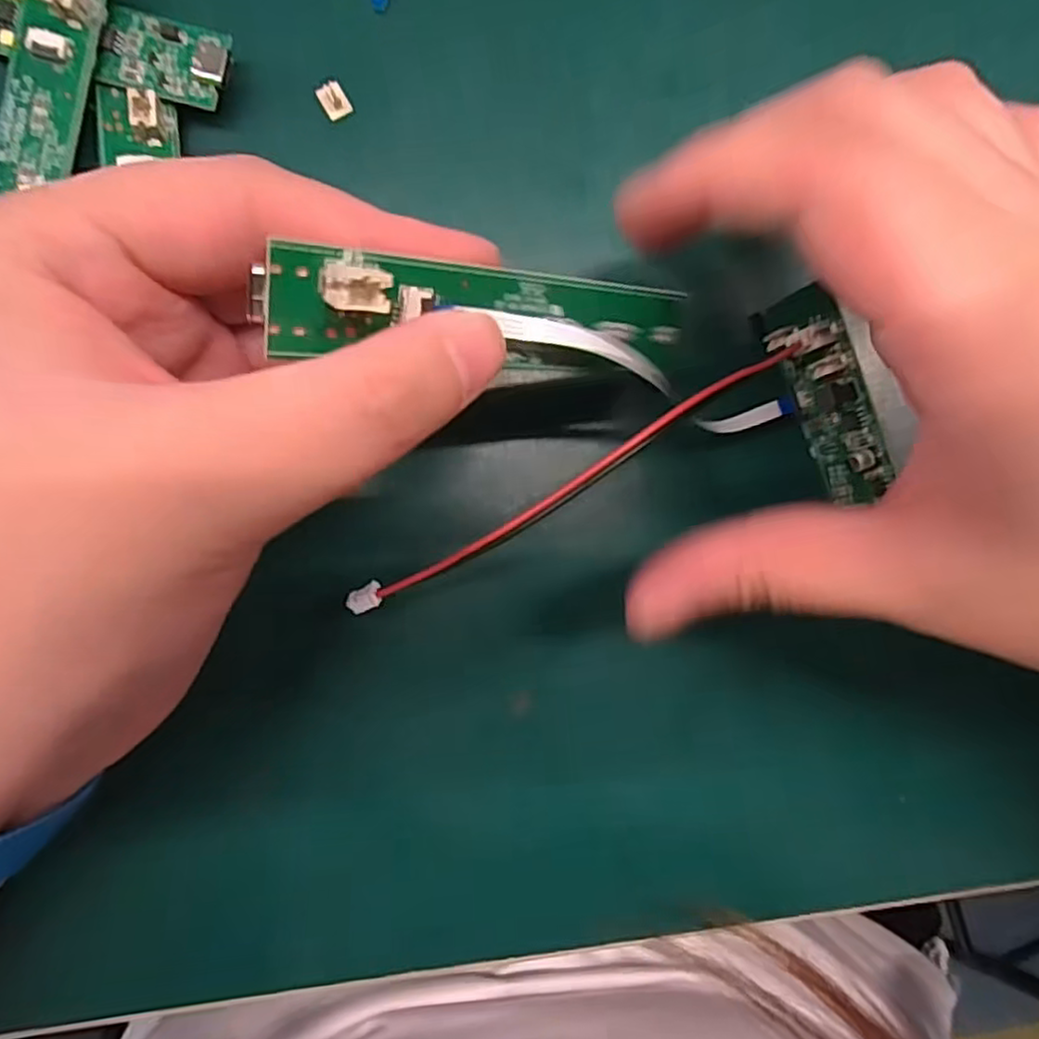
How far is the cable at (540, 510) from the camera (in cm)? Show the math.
Opposite edges: (349, 611), (797, 351)
True size ≈ 11.7 cm
Apparent size = sqrt((797 - 349)^2 + (611 - 351)^2) = 518 px
Focal length ≈ 680 px
Distance = focal length * true size / apparent size = 680 * 11.7 / 518 = 15.4 cm
